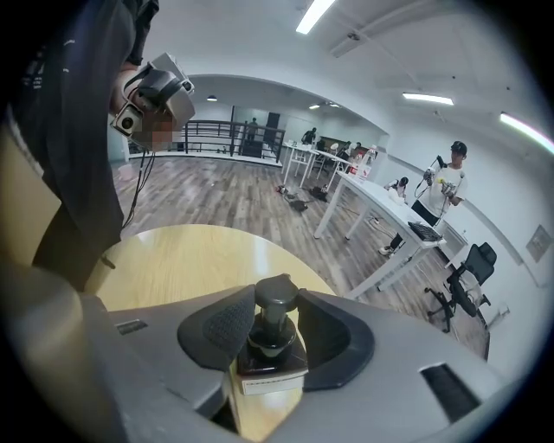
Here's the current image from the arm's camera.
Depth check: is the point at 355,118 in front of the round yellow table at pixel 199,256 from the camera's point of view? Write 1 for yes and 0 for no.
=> 0
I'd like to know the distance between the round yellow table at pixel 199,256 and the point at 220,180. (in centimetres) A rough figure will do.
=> 260 cm
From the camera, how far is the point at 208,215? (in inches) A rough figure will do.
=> 65 in
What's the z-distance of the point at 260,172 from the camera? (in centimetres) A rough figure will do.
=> 333 cm
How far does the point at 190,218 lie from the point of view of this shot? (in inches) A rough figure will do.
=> 60 in
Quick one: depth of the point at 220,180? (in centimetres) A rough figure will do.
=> 254 cm
